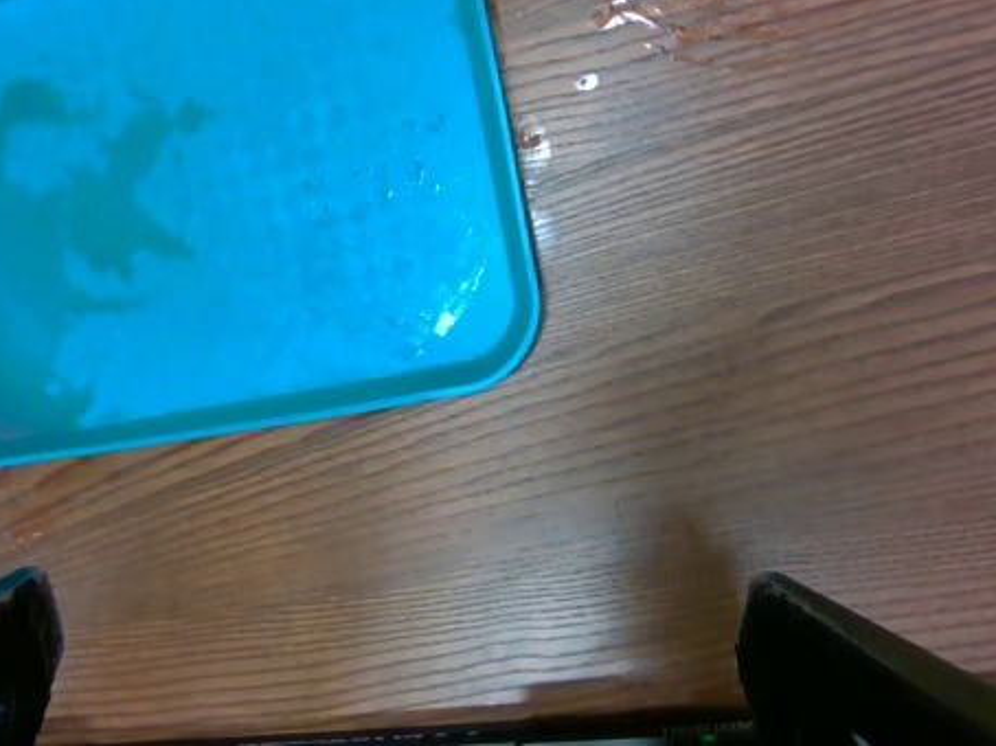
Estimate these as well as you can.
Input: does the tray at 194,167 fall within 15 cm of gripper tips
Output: No
